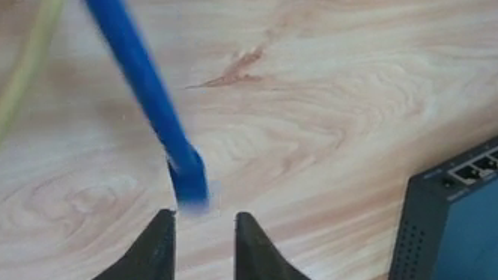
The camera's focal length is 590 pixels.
Must the end effector translate rightward to align with the port @ <465, 173>?
[A] No
[B] Yes
[B] Yes
side-to-side offset of the black box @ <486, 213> from fingertips
[A] 5.7 in to the right
[B] 5.7 in to the left
[A] 5.7 in to the right
Tell me how much farther the gripper must advance to line up with the black box.
[A] 7.2 in
[B] 3.5 in
[C] 1.7 in
[B] 3.5 in
In this picture, how far from the camera is the port @ <465, 173>?
[A] 5.7 in
[B] 2.8 in
[C] 11.8 in
[D] 1.4 in
[C] 11.8 in
